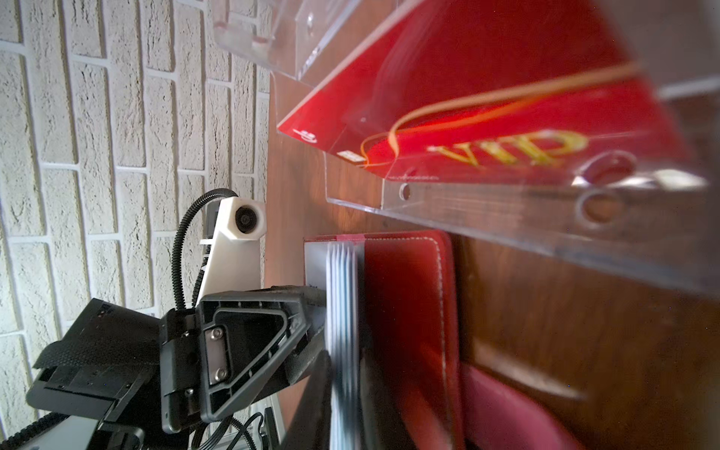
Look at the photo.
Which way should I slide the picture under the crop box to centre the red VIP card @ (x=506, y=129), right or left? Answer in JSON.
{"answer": "left"}
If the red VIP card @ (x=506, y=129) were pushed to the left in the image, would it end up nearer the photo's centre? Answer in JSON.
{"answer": "yes"}
